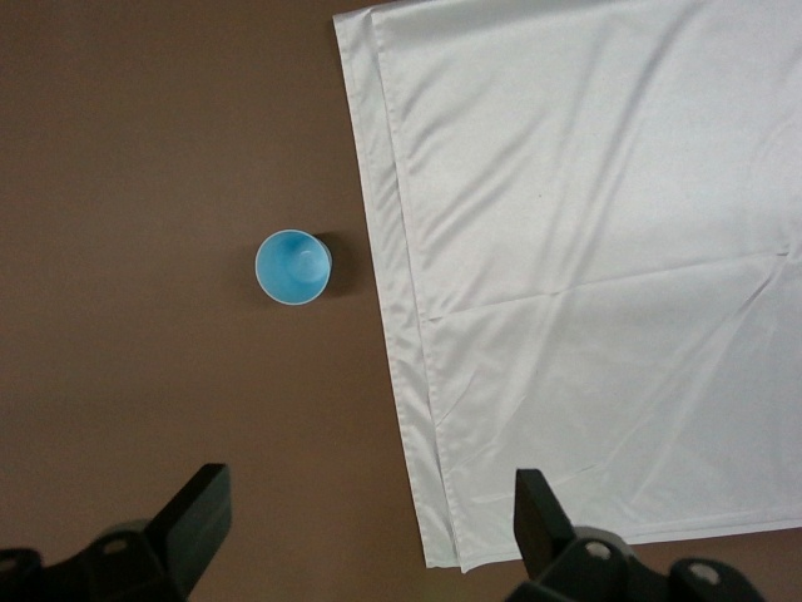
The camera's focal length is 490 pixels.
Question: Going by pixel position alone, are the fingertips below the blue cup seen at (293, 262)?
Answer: Yes.

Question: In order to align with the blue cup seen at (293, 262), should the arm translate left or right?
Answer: Going by the photo, left.

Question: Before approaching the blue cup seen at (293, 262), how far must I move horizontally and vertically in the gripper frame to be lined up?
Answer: You'd move 12.2 centimetres to the left and 7.8 centimetres up.

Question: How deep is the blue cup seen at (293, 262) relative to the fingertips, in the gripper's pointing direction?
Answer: 42.0 centimetres ahead.

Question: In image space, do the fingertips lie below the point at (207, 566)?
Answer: No.

